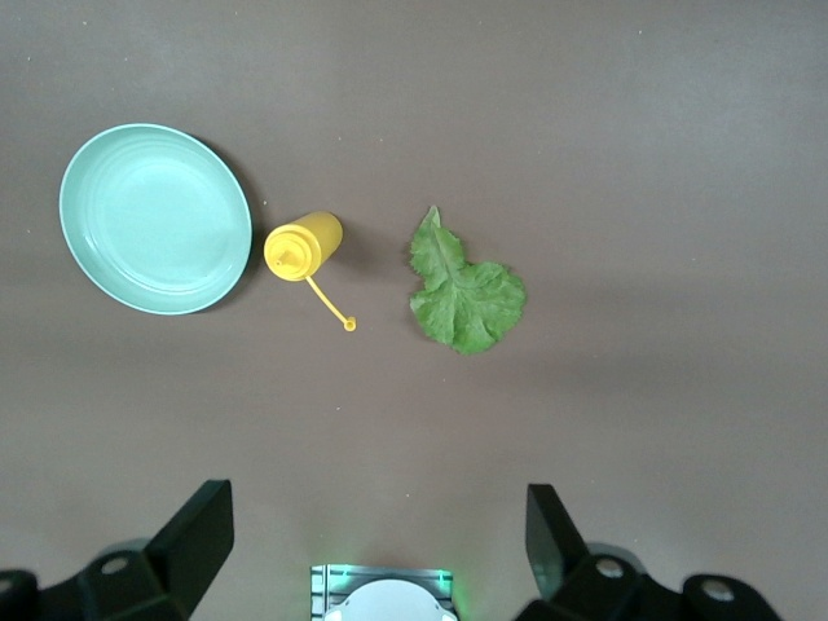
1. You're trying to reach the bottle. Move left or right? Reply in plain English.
To grasp the bottle, the jaws have to slide left.
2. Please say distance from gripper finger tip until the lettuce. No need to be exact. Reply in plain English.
The lettuce sits 0.41 meters from the gripper's fingertips.
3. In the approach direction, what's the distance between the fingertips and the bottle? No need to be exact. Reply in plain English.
Moving straight along its axis, the tool tip reaches the level of the bottle after 0.25 meters.
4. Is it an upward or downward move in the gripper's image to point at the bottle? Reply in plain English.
To face the bottle head-on, the arm should shift in its camera frame up.
